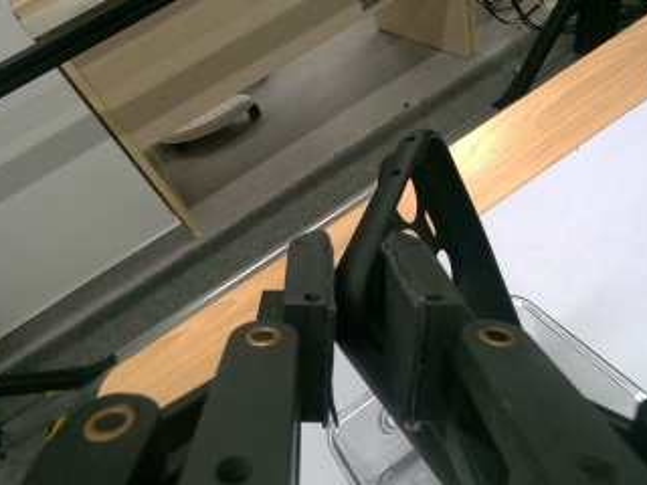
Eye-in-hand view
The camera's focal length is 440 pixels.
Of the spot at pixel (441, 33) and the spot at pixel (211, 231), which is a longer way from the camera? Reply in plain English.
=> Comparing the spot at pixel (211, 231) and the spot at pixel (441, 33), the more distant object is the spot at pixel (441, 33).
Of the spot at pixel (49, 132) and the spot at pixel (33, 352), which is a longer way from the camera? Reply in plain English.
=> Comparing the spot at pixel (33, 352) and the spot at pixel (49, 132), the more distant object is the spot at pixel (33, 352).
Of the spot at pixel (138, 289) and the spot at pixel (583, 209), which is a longer way from the camera? Reply in plain English.
=> Comparing the spot at pixel (583, 209) and the spot at pixel (138, 289), the more distant object is the spot at pixel (138, 289).
Please report the distance between the lens and the spot at pixel (176, 241). Roughly is fine. Reply in plain English.
=> In this image, the depth of the spot at pixel (176, 241) is roughly 1.4 m.
how far between the spot at pixel (211, 231) and the spot at pixel (441, 33)
Roughly is fine. Reply in plain English.
=> The segment joining the spot at pixel (211, 231) and the spot at pixel (441, 33) has a length of 1.1 m.
